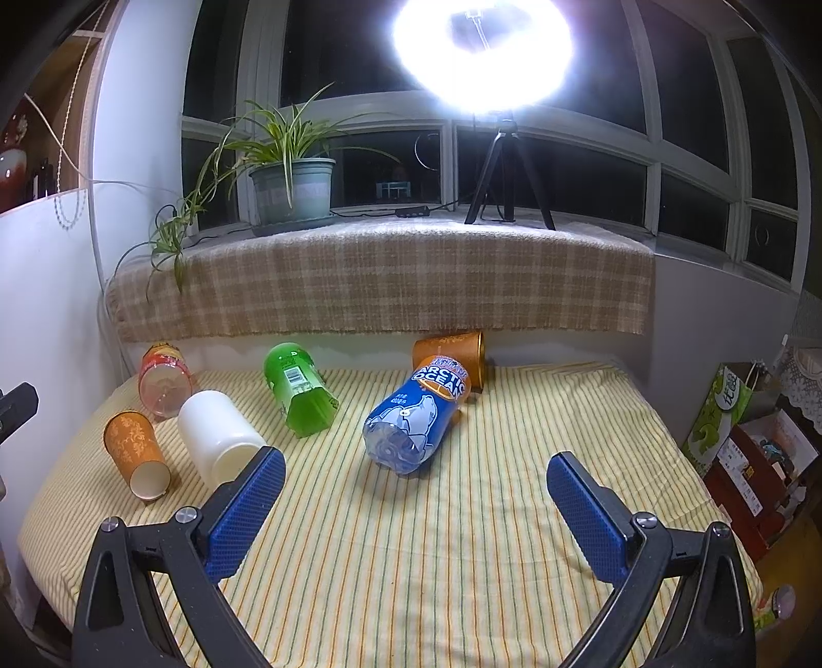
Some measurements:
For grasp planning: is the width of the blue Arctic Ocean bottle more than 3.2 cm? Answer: yep
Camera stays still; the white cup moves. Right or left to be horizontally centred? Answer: right
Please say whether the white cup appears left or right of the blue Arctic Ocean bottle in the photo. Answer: left
